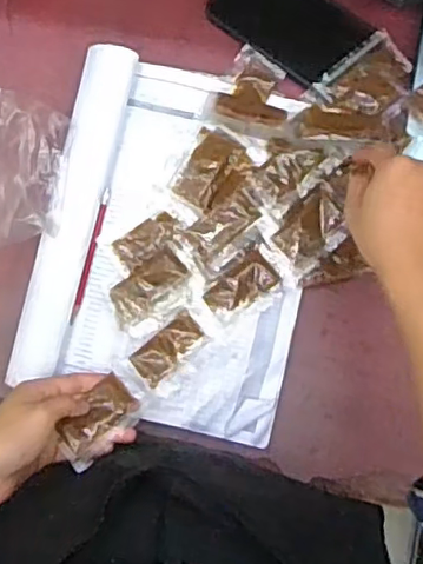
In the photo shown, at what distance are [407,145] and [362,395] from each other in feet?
0.70

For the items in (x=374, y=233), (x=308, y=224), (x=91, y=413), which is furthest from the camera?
(x=308, y=224)

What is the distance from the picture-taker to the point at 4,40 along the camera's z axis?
0.61 meters

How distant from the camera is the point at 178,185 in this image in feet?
1.91

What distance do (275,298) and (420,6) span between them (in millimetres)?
277

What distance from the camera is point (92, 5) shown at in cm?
62.0

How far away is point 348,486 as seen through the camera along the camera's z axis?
1.978 feet

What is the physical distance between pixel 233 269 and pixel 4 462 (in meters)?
0.24

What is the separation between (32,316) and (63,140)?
0.490 ft

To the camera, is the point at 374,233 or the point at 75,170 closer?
the point at 374,233

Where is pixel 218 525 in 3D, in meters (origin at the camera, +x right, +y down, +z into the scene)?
(0.004, 0.151, 0.443)

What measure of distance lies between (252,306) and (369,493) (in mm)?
186

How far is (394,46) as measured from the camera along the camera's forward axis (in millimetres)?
603

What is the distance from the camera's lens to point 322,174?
1.959 feet

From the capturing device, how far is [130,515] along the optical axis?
1.449 feet

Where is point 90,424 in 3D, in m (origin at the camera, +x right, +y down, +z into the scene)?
(-0.094, 0.110, 0.540)

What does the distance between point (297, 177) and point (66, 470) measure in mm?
302

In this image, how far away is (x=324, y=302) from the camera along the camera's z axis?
0.60 m

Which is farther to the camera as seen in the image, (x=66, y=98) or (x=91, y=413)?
(x=66, y=98)

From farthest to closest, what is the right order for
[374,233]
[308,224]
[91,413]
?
[308,224]
[91,413]
[374,233]

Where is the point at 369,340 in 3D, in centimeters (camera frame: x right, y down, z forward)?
(13.4, 5.0, 60.8)

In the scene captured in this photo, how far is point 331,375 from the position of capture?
1.993 feet
